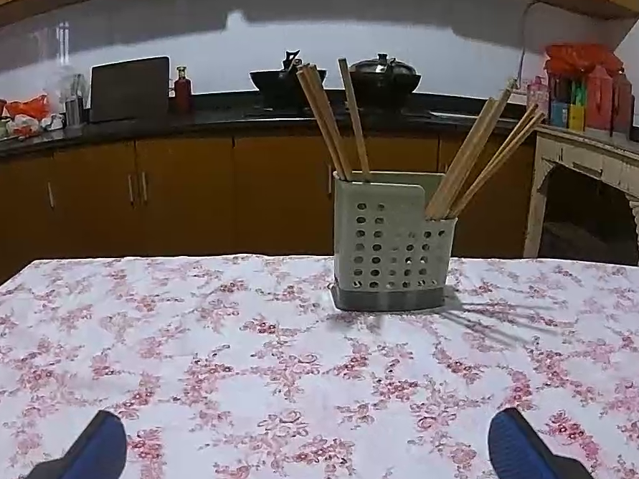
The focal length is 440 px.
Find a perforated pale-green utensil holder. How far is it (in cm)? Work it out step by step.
Location: (391, 257)
Opposite edges: (334, 240), (451, 243)
Size in the image = sqrt((451 - 334)^2 + (243 - 240)^2) = 117 px
Real size: about 13.0 cm
Distance = focal length * real size / size in the image = 440 * 13.0 / 117 = 48.9 cm
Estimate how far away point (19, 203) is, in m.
1.569
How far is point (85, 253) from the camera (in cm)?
168.3
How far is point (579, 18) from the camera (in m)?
1.728
